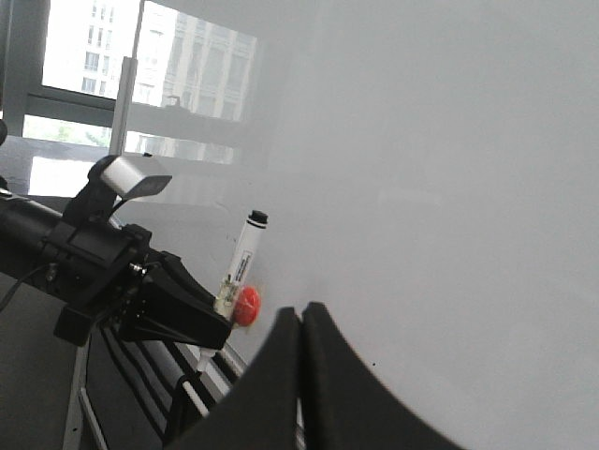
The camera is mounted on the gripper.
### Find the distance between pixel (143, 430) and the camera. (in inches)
29 inches, roughly.

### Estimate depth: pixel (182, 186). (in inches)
Looks like 27 inches.

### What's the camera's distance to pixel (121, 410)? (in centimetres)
That's 82 centimetres.

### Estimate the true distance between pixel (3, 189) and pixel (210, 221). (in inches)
Around 11 inches.

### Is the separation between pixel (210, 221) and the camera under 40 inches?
Yep.

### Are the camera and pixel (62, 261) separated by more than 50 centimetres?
Nope.

